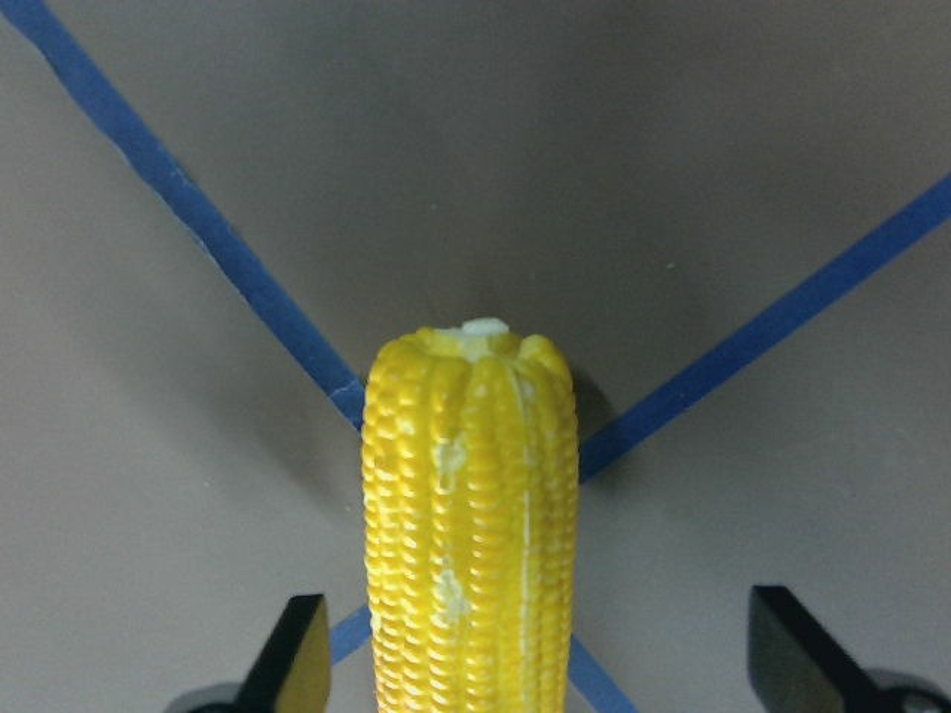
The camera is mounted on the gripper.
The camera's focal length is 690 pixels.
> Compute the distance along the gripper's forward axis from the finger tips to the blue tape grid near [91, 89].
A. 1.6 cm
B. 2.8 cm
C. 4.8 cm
B
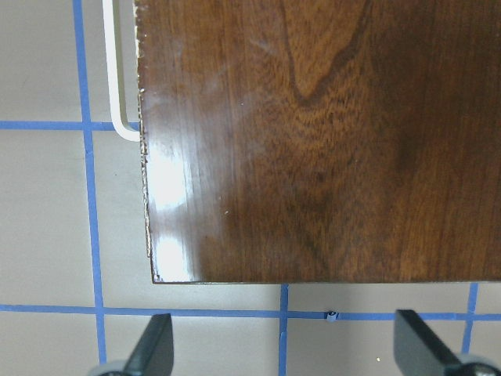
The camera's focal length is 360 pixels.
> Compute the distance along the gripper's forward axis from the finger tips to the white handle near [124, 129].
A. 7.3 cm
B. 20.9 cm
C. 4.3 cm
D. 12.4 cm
D
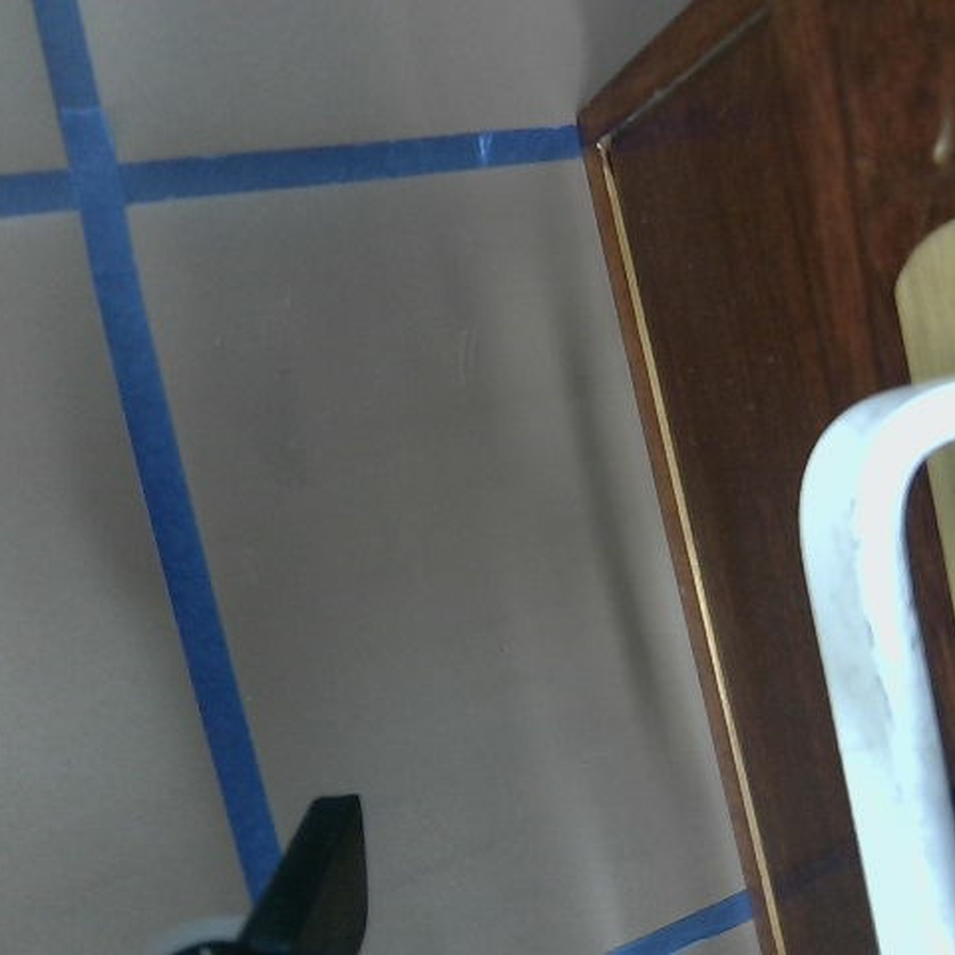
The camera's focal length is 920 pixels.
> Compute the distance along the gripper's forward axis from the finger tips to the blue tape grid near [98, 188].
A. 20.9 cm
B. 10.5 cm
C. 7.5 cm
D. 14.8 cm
C
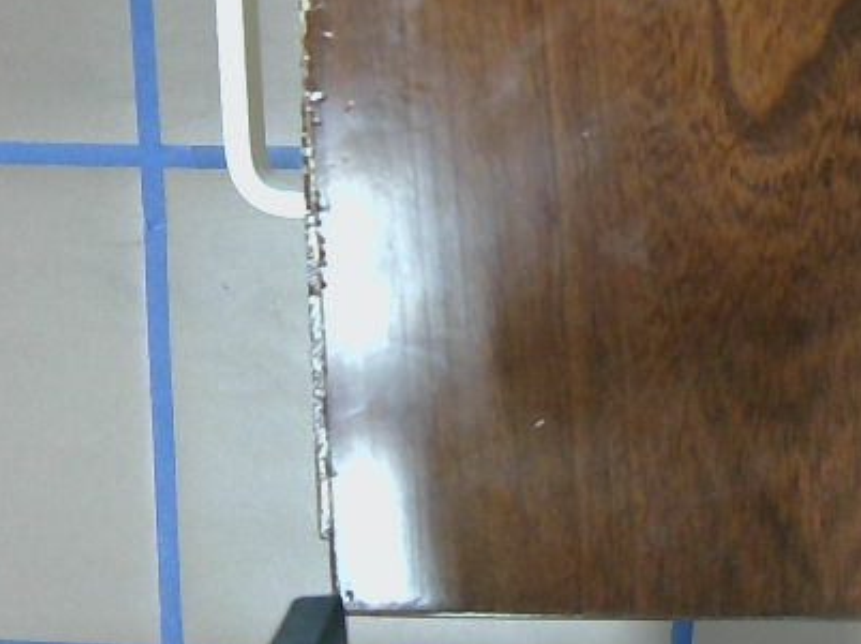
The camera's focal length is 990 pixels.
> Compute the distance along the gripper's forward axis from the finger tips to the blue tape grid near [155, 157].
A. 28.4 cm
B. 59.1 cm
A
